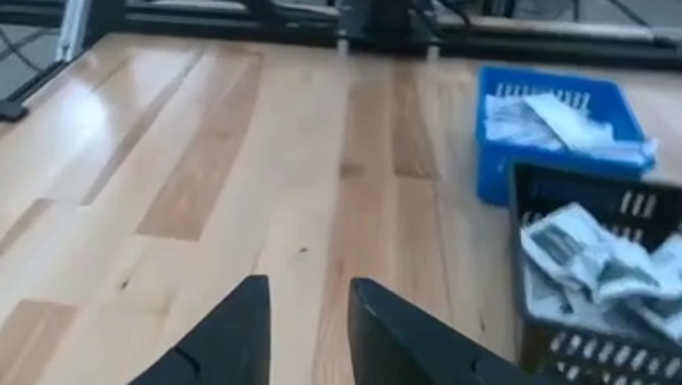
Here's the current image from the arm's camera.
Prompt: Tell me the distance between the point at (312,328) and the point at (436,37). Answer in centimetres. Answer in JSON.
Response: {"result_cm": 48.3}

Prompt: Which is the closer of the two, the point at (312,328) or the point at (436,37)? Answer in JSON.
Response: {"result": "point at (312,328)"}

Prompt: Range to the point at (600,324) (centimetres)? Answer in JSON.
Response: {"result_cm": 32.4}

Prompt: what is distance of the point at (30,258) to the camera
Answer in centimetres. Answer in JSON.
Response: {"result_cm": 33.8}

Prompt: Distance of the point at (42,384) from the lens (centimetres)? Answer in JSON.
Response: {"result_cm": 26.5}

